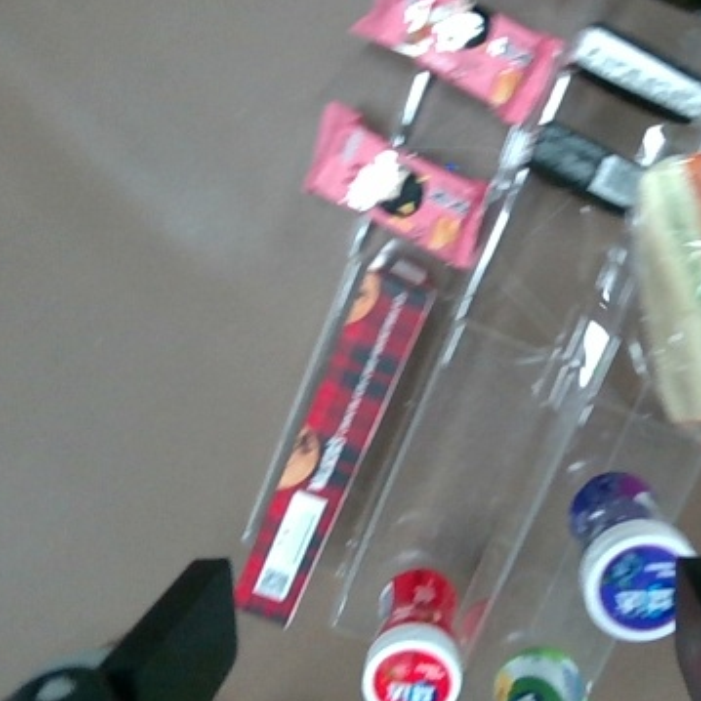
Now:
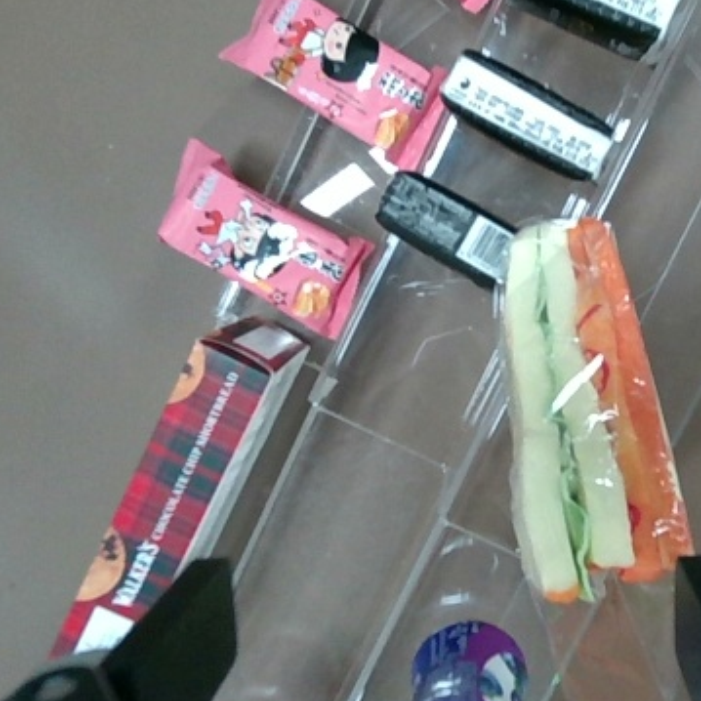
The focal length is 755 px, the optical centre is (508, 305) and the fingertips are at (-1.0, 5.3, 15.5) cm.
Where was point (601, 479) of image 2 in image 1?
out of view
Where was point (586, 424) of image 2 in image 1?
out of view
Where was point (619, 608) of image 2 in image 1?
out of view
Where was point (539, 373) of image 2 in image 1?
[684, 270]
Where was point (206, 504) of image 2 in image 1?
[380, 403]
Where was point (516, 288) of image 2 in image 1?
[653, 209]
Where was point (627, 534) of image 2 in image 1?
out of view
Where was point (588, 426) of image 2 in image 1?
out of view
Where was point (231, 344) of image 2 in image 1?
[392, 272]
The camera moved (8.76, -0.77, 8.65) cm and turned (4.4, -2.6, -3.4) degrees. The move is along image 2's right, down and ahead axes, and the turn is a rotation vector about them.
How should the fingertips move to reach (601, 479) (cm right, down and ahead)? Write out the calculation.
Match in image 1: out of view, so can't triangulate
Estimated depth ≈ 23.3 cm
Right of the camera = (x - centre x) × depth / focal length = (601 - 508) × 23.3 / 755 = 2.9 cm
Down from the camera = (y - centre y) × depth / focal length = (479 - 305) × 23.3 / 755 = 5.4 cm
Offset = (right, down, depth) - fingertips = (2.9, 5.4, 23.3) - (-1.0, 5.3, 15.5) = (3.9, 0.1, 7.8) cm
If I closed now, would that point be between the fingertips? no
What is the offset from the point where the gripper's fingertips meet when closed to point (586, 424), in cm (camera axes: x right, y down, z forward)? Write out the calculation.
Match in image 1: out of view, so can't triangulate
Estimated depth ≈ 24.5 cm
Right of the camera = (x - centre x) × depth / focal length = (586 - 508) × 24.5 / 755 = 2.5 cm
Down from the camera = (y - centre y) × depth / focal length = (424 - 305) × 24.5 / 755 = 3.9 cm
Offset = (right, down, depth) - fingertips = (2.5, 3.9, 24.5) - (-1.0, 5.3, 15.5) = (3.5, -1.4, 9.0) cm
If I closed now, would that point be between the fingertips? no
